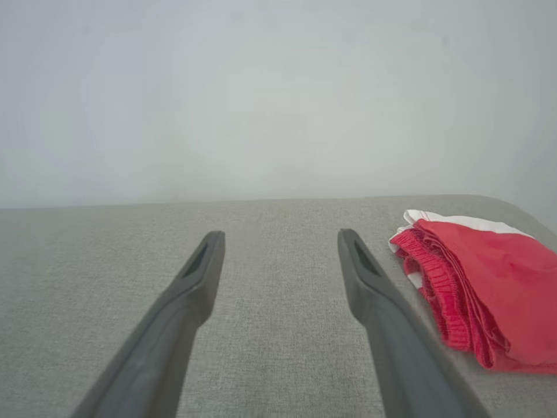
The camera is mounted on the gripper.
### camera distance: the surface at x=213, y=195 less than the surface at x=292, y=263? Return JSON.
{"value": false}

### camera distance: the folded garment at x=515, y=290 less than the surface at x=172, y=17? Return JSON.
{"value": true}

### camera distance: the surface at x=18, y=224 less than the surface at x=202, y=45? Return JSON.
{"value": true}

